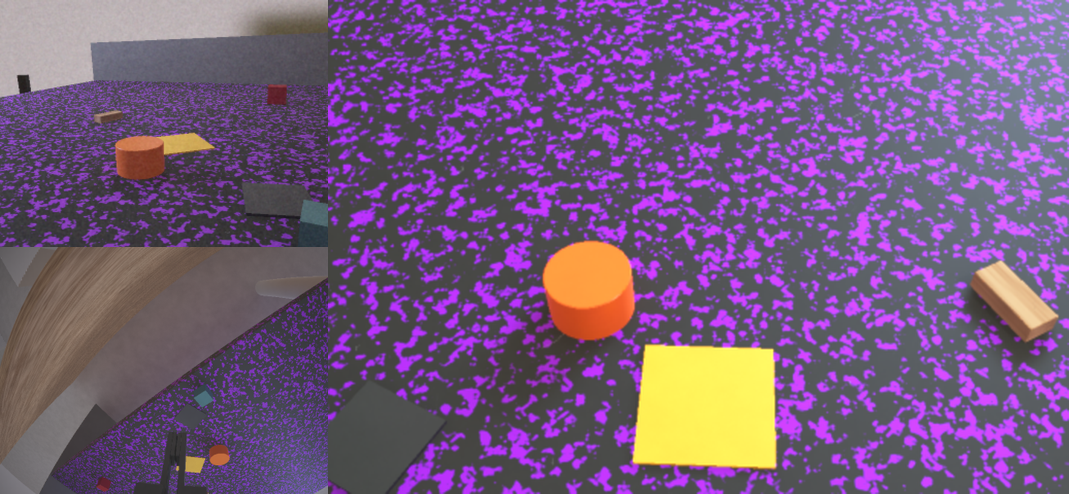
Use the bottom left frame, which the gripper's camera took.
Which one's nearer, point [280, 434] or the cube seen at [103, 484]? Point [280, 434].
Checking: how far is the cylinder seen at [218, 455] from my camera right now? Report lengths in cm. Roughly 46.2 centimetres.
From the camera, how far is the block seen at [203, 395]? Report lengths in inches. Roughly 15.5 inches.
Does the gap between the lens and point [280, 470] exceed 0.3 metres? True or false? True.
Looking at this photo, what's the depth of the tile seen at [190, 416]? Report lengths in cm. Roughly 45.7 centimetres.
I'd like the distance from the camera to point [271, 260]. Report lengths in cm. Roughly 80.0 centimetres.
